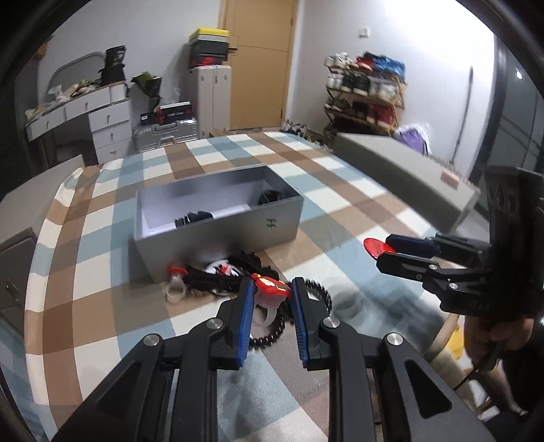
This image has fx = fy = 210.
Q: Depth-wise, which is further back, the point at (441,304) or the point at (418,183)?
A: point at (418,183)
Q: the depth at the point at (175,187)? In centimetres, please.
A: 24.2
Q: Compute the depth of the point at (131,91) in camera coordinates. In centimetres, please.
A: 122.1
